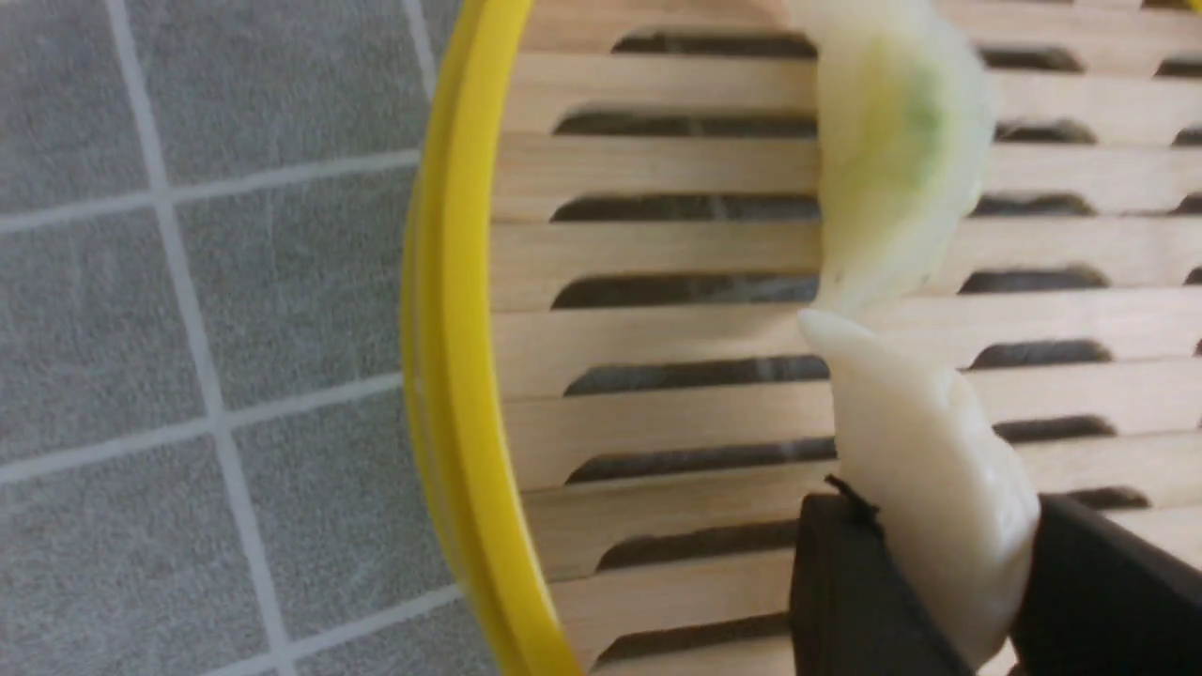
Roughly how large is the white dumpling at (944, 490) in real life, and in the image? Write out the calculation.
Actual size ≈ 4.6 cm
Edge pixels: (832, 314), (1019, 608)
Size in the image = √((1019 - 832)² + (608 - 314)²) = 348 px
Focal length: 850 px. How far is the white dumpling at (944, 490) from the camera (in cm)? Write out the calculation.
Depth = focal length · actual size / size in the image = 850 · 4.6 / 348 = 11.2 cm
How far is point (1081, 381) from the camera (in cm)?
15.8
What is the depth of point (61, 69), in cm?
14.5
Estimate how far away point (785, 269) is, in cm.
14.6
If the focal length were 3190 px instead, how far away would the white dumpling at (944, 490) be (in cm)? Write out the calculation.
Depth = focal length · actual size / size in the image = 3190 · 4.6 / 348 = 42.2 cm
